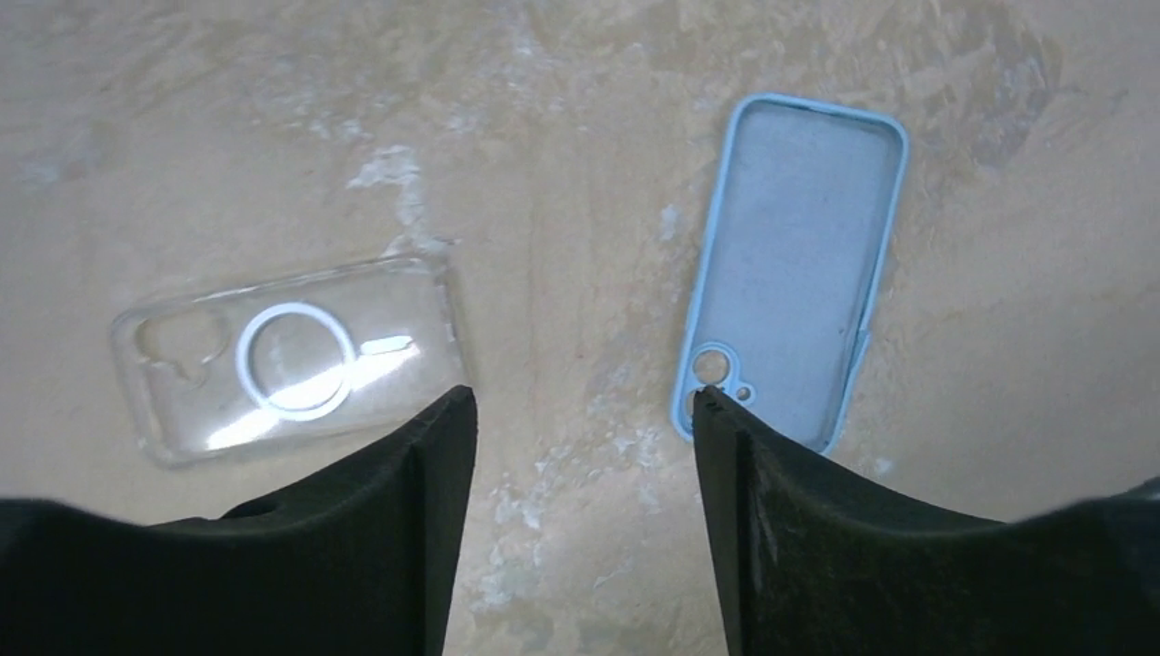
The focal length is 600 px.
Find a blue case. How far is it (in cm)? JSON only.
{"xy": [815, 156], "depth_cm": 25.5}
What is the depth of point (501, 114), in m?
0.257
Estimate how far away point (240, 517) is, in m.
0.072
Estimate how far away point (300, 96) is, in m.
0.257
